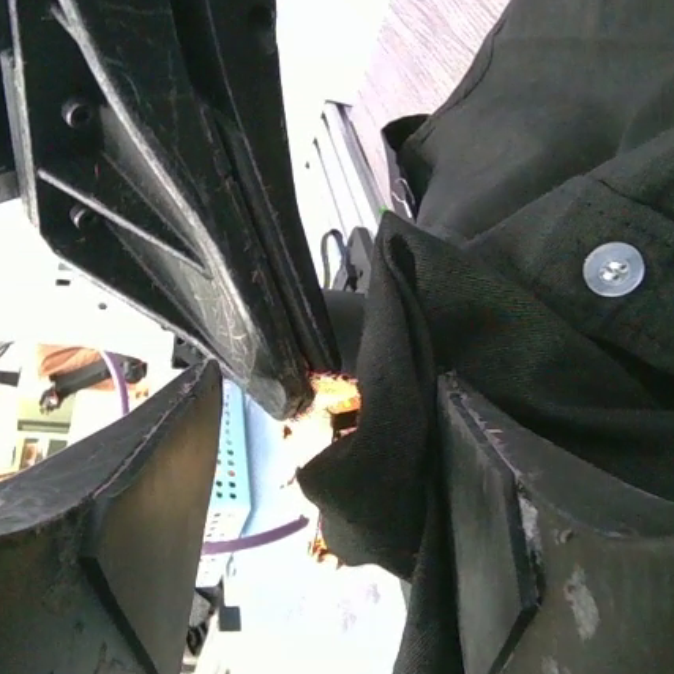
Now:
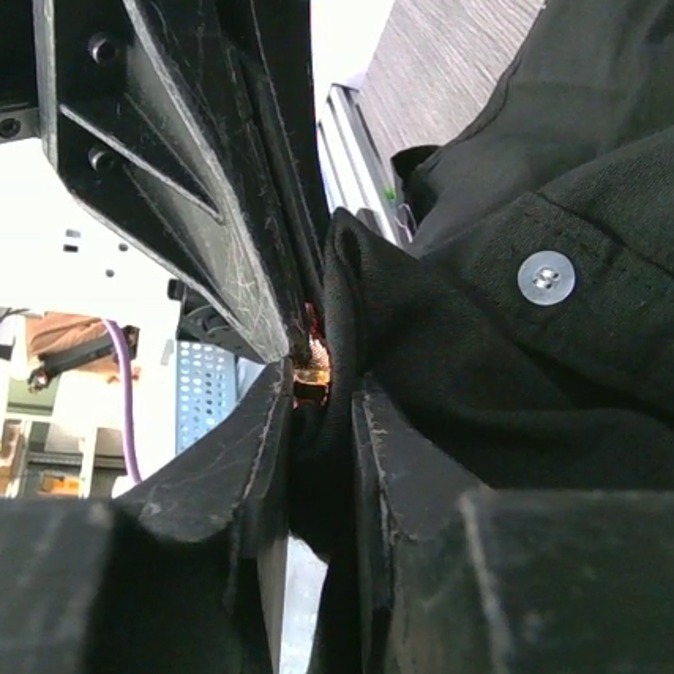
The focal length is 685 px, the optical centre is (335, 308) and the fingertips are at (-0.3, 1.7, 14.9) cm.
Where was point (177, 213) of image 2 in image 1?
[163, 267]
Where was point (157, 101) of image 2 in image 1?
[134, 160]
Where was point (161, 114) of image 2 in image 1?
[140, 172]
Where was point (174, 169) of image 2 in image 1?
[156, 226]
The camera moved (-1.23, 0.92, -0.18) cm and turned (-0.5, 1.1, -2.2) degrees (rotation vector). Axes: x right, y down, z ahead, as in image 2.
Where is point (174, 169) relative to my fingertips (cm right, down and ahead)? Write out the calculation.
In image 1: (156, 226)
Lens distortion: small
With the camera's turn undone = (156, 226) rotated by (0.5, -1.1, 2.2) degrees = (145, 212)
Disparity in y = 212 − 169 = 43 px
Pixels from centre = 212 − 308 = -96 px
Depth = (focal length × move down − pixels from centre × move ahead) / disparity = (685 × 0.92 − (-96) × (-0.18)) / 43 = (630.2 − 17.28) / 43 = 612.92 / 43 = 14.3 cm
Right of the camera = (x − centre x) × depth / focal length = (174 − 335) × 14.3 / 685 = -3.4 cm
Down from the camera = (y − centre y) × depth / focal length = (169 − 308) × 14.3 / 685 = -2.9 cm
From the fingertips = (right, down, depth) − fingertips = (-3.4, -2.9, 14.3) − (-0.3, 1.7, 14.9) = (-3.1, -4.6, -0.6) cm
If I closed now, would that point be between the fingertips? no
